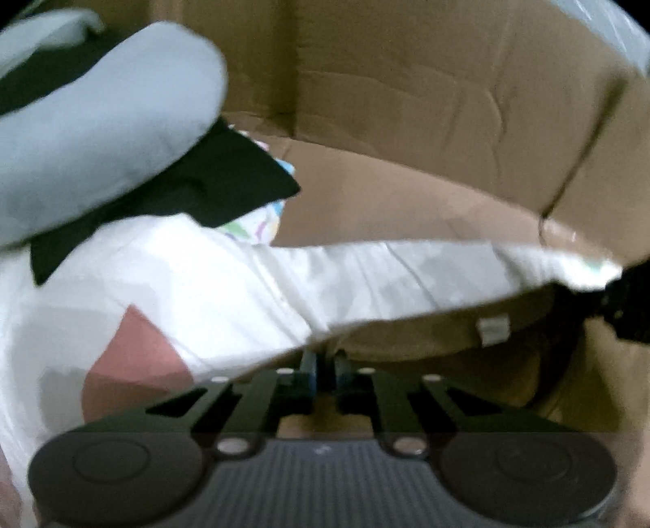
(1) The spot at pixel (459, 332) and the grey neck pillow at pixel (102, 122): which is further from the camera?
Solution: the spot at pixel (459, 332)
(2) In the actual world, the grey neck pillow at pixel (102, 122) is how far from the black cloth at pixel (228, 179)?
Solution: 10.3 cm
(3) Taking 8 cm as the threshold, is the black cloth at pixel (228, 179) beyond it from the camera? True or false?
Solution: true
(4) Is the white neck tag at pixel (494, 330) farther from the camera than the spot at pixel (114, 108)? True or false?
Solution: true
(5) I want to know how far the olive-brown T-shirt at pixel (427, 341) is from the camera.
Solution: 17.2 cm
